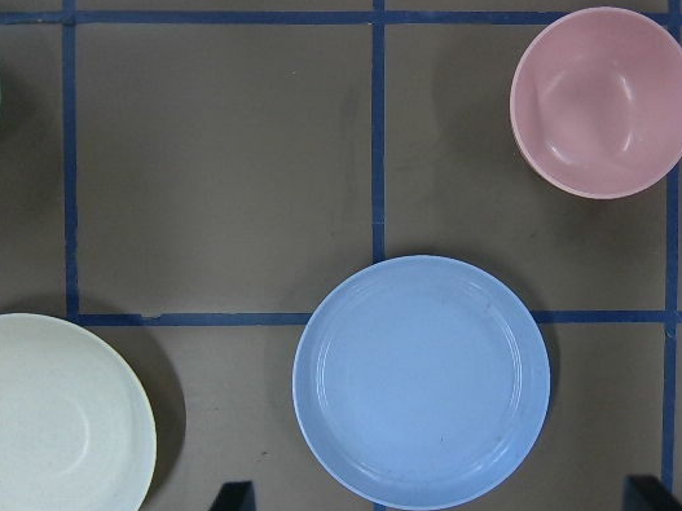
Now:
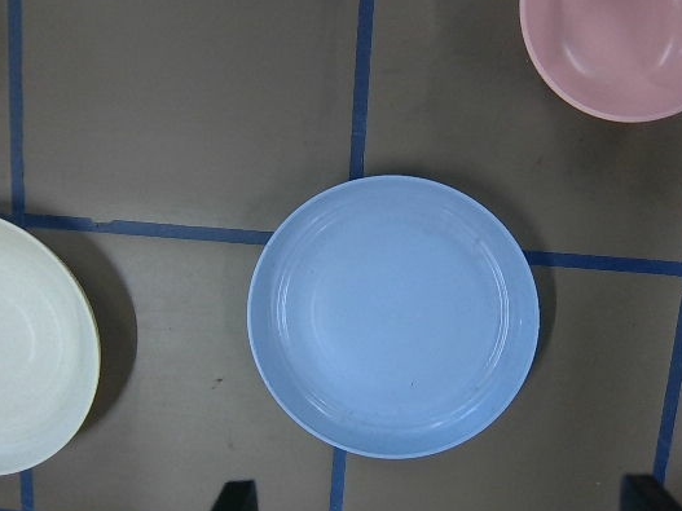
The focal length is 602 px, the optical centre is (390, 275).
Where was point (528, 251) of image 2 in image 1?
[533, 311]
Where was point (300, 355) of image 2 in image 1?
[340, 421]
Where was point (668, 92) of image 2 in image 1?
[634, 172]
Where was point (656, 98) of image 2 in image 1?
[626, 178]
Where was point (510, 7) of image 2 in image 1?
[497, 111]
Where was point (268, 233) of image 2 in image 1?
[306, 314]
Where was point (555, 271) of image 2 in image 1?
[556, 326]
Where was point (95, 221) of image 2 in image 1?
[145, 316]
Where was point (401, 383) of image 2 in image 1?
[432, 439]
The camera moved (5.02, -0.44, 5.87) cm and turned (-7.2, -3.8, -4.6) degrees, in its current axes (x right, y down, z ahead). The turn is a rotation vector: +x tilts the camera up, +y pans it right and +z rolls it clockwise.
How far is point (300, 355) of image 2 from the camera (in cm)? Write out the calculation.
Match in image 1: (340, 421)
Lens distortion: small
Without the rotation = (340, 421) rotated by (7.2, 3.8, 4.6) degrees = (372, 340)
Parallax in x = 372 - 300 = 72 px
Pixels from centre = 372 - 390 = -18 px
Depth = (focal length × move right - pixels from centre × move ahead) / parallax = (602 × 5.02 - (-18) × 5.87) / 72 = (3022.04 - (-105.66)) / 72 = 3127.7 / 72 = 43.4 cm
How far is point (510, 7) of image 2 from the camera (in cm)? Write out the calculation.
Match in image 1: (497, 111)
Lens distortion: small
Without the rotation = (497, 111) rotated by (7.2, 3.8, 4.6) degrees = (561, 35)
Parallax in x = 561 - 510 = 51 px
Pixels from centre = 561 - 390 = 171 px
Depth = (focal length × move right - pixels from centre × move ahead) / parallax = (602 × 5.02 - 171 × 5.87) / 51 = (3022.04 - 1003.77) / 51 = 2018.27 / 51 = 39.6 cm
